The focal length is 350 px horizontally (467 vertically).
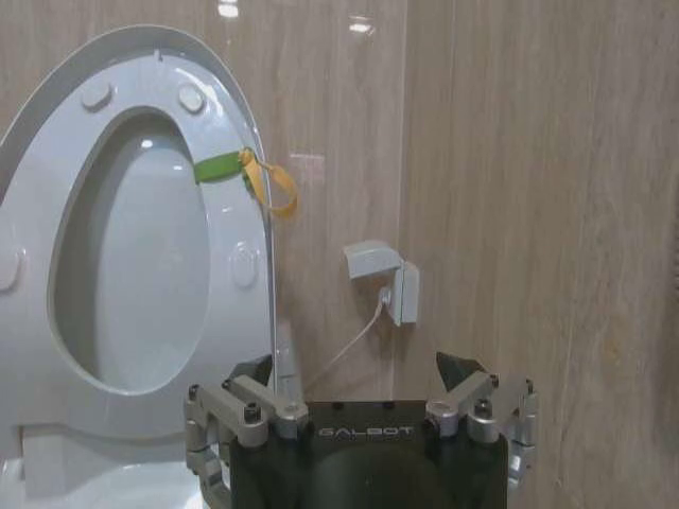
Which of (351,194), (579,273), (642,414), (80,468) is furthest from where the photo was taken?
(351,194)

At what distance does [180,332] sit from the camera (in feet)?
1.656

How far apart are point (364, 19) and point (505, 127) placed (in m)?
0.486

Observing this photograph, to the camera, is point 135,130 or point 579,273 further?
point 135,130

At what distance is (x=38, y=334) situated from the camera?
0.428m

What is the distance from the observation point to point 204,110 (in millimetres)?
500

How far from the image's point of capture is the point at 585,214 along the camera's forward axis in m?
0.332

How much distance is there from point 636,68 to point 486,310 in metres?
0.275

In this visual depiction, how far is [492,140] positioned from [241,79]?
558mm

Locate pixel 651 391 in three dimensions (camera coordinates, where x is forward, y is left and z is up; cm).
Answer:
(26.9, -24.5, -7.5)

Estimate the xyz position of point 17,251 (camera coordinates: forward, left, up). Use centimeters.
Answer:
(43.3, 41.0, 1.2)

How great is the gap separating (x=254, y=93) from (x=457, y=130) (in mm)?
460

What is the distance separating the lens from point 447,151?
62.2 centimetres

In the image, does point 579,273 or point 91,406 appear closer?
point 579,273

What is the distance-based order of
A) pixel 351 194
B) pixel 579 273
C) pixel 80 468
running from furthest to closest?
pixel 351 194, pixel 80 468, pixel 579 273

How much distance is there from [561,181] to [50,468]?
25.66 inches

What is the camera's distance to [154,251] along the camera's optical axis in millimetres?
513

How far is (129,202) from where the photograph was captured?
512 mm

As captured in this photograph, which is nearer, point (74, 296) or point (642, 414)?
point (642, 414)

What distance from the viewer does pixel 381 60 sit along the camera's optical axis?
32.26 inches

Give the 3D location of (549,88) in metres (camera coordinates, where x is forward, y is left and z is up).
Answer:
(0.380, -0.232, 0.147)

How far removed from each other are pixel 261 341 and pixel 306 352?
16.10 inches

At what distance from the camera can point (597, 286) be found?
0.316 meters
